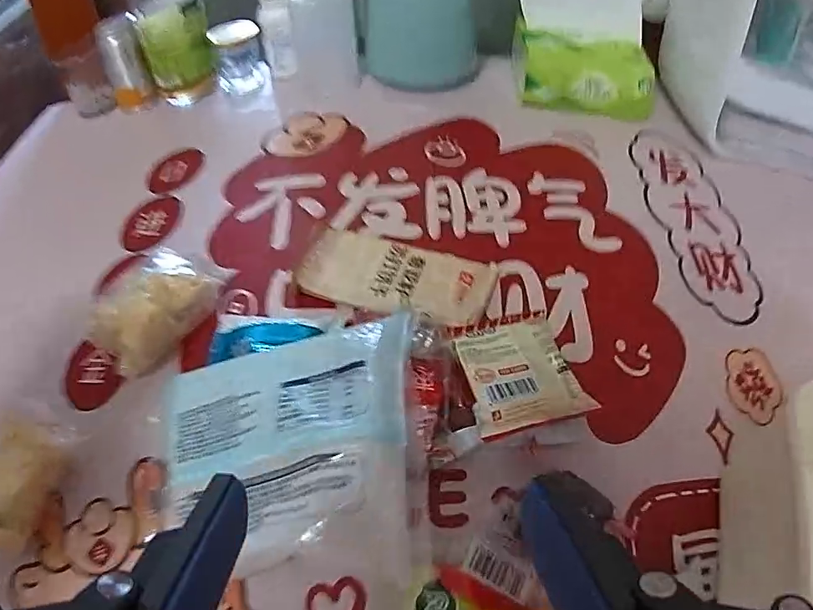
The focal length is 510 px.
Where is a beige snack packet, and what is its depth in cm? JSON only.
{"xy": [371, 272], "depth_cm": 31.3}
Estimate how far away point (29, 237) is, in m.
0.383
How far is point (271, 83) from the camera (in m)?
0.480
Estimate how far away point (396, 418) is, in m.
0.215
